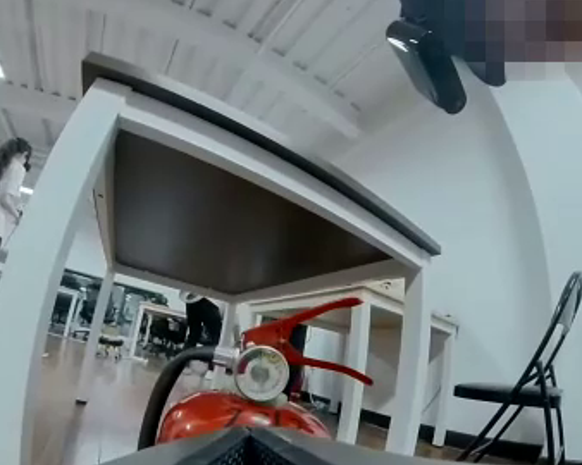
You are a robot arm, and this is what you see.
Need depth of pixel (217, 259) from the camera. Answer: It's about 90.0 cm away.
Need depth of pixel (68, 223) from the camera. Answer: It's about 22.1 cm away.
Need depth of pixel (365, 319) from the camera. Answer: It's about 97.9 cm away.
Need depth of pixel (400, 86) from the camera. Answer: It's about 268.3 cm away.
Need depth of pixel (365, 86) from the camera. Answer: It's about 276.1 cm away.
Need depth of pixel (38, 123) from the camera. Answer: It's about 296.3 cm away.
